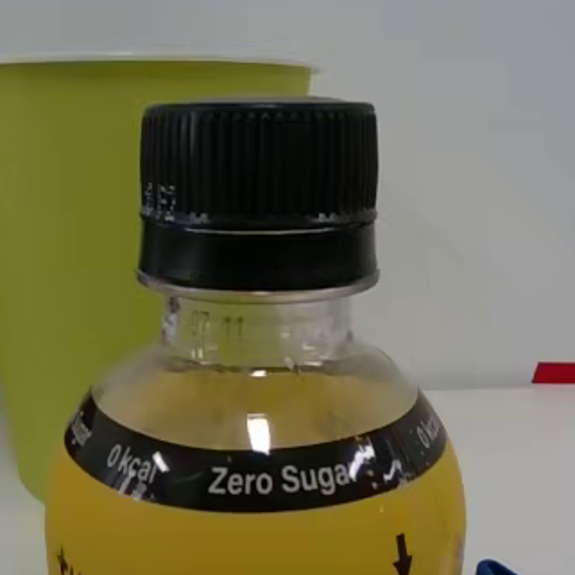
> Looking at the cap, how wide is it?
0.029 m
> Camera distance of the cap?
0.079 m
